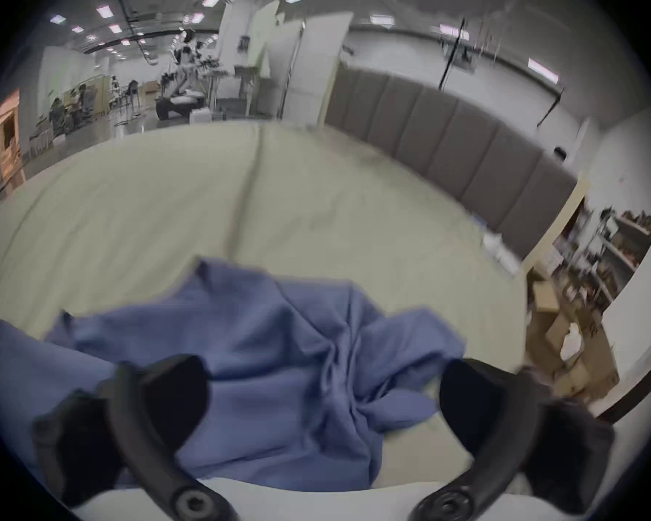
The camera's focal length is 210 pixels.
How far does the point at 210,286 sit from the point at 209,360, in centimeters? No need to be exact. Don't use digits.
=> seven centimetres
whats closer to the camera the point at 508,243 or the point at 209,360
=> the point at 209,360
If I'm looking through this camera, how far away is the point at 431,125, in centimeters? No need to be exact. Don't use digits.
=> fifty-eight centimetres
